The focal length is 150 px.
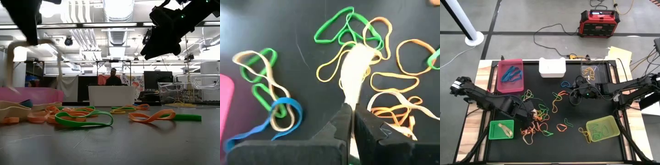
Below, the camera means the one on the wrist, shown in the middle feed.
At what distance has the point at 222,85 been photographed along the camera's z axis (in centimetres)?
24.6

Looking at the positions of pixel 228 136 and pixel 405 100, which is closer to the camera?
pixel 405 100

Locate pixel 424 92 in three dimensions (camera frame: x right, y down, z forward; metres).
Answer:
(0.151, 0.016, 0.226)

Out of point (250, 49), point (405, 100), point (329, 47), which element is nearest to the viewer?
point (405, 100)

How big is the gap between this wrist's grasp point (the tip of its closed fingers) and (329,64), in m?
0.149

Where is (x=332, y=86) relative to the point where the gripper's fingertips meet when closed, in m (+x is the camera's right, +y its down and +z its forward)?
(-0.012, -0.014, 0.139)

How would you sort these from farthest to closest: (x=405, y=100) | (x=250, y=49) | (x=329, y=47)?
1. (x=250, y=49)
2. (x=329, y=47)
3. (x=405, y=100)

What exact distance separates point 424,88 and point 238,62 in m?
0.308

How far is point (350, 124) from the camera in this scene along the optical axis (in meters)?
0.074

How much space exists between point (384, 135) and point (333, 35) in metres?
0.211

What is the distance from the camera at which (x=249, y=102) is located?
0.270m

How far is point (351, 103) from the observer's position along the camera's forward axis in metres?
0.104

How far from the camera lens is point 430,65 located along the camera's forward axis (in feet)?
0.706

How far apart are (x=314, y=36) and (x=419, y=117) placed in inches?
8.56

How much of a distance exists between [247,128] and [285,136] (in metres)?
0.072

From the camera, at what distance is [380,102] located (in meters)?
0.236

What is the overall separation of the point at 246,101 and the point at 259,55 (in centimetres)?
8.7

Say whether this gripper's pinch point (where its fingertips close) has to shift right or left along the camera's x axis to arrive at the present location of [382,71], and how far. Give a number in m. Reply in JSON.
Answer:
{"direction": "right", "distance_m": 0.068}

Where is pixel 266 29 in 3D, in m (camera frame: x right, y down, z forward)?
(-0.109, -0.092, 0.262)

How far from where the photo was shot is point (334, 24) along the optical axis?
0.245 m

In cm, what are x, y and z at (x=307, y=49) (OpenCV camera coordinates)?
(-3.8, -5.5, 25.3)

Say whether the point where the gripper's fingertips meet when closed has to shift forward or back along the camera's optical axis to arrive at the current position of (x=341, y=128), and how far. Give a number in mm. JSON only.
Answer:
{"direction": "back", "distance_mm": 41}

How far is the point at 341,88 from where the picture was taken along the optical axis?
246 mm

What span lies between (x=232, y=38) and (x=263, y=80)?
0.096m

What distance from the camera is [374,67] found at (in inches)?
9.32

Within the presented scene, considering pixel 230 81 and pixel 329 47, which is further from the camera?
pixel 230 81
